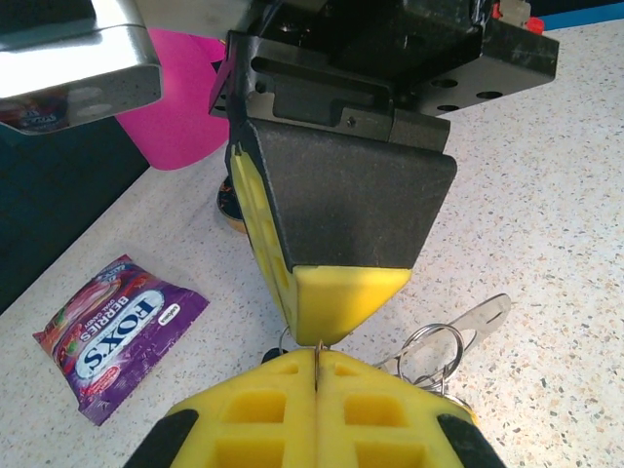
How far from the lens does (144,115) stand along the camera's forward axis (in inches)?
9.92

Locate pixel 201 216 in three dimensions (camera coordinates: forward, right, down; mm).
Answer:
(486, -142, -21)

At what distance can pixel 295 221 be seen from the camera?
0.091 meters

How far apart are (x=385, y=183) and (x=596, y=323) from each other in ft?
0.740

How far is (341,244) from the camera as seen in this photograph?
3.80 inches

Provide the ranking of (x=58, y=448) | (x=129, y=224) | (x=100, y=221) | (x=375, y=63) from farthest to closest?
(x=100, y=221) → (x=129, y=224) → (x=58, y=448) → (x=375, y=63)

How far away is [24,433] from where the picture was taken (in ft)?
1.131

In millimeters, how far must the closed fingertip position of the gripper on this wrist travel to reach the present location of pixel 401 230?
43

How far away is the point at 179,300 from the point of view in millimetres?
368

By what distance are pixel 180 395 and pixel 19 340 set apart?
27.1cm

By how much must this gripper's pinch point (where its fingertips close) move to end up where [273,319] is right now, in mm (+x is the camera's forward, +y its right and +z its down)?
(240, -35, 41)

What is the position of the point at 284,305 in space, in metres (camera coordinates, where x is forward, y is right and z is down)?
(0.116, -0.008, 0.022)

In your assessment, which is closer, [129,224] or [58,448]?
[58,448]

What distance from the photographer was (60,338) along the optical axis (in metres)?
0.368

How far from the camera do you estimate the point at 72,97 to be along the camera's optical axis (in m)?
0.087

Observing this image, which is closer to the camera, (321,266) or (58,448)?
(321,266)

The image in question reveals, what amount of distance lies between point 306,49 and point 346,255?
0.171 ft

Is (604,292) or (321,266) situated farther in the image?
(604,292)

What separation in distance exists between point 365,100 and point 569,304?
0.769 feet

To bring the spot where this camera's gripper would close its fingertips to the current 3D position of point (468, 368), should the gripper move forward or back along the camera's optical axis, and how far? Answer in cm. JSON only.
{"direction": "forward", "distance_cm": 15.5}

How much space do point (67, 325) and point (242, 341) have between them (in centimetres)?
18.9

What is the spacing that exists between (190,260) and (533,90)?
0.432 metres

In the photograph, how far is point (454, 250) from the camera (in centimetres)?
31.5

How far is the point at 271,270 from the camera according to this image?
0.389 feet

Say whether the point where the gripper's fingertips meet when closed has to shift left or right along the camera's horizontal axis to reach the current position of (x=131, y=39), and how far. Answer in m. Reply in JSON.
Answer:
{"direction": "left", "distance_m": 0.041}

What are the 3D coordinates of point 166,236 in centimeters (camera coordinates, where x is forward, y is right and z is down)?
(48.5, -18.6, 0.4)

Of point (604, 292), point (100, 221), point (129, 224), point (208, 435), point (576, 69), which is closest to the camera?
point (208, 435)
